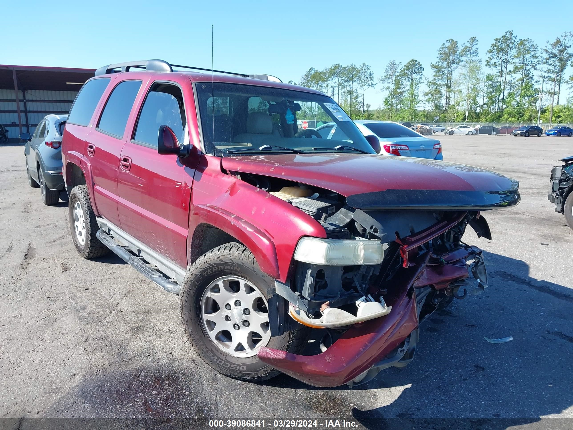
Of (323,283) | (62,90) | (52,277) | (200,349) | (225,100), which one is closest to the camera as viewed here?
(323,283)

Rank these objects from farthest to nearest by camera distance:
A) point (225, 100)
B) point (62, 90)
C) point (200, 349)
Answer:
point (62, 90) → point (225, 100) → point (200, 349)

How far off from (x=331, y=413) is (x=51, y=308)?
2802 millimetres

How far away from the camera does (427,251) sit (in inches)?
107

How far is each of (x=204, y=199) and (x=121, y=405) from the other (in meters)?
1.38

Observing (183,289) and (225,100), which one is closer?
(183,289)

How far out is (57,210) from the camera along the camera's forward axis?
8023mm

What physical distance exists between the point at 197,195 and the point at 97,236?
2284 mm

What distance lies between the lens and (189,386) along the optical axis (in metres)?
2.83

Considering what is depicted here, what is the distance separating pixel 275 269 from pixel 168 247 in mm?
1422

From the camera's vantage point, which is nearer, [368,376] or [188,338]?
[368,376]

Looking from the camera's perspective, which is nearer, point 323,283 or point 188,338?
point 323,283

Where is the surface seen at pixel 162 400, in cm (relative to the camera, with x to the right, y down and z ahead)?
(-78, 116, 270)

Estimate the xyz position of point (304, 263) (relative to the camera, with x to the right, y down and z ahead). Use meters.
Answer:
(0.10, 0.26, 2.33)

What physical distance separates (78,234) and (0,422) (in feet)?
10.4

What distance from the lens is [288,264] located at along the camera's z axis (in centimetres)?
231

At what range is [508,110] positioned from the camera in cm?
7719

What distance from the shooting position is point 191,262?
3168mm

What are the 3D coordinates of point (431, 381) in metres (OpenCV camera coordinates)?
(0.99, 1.14, 2.95)

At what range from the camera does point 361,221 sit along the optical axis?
237cm

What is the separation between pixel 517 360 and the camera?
322 cm

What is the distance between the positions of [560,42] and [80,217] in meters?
93.7

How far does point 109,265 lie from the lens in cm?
516
